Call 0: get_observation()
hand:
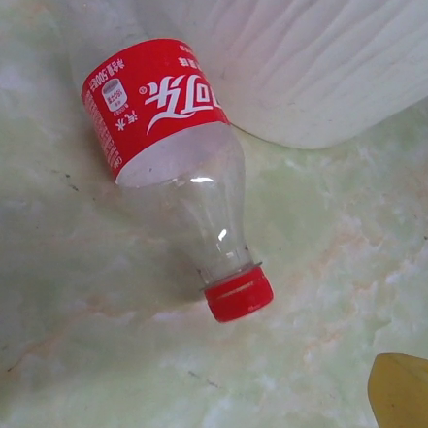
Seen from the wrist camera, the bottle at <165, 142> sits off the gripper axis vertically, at 25 millimeters up.
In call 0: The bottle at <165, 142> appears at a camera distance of 162 millimeters.
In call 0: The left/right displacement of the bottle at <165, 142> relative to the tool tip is 7 millimeters to the left.
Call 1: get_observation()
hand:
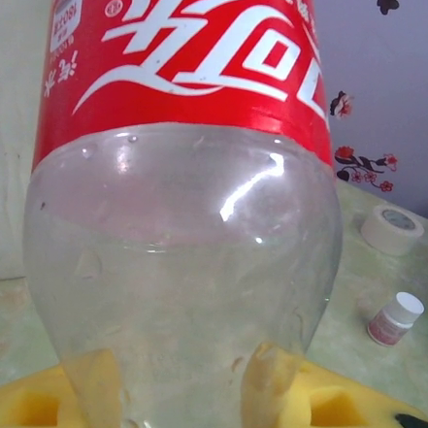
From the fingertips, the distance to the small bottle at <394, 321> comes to 332 millimeters.
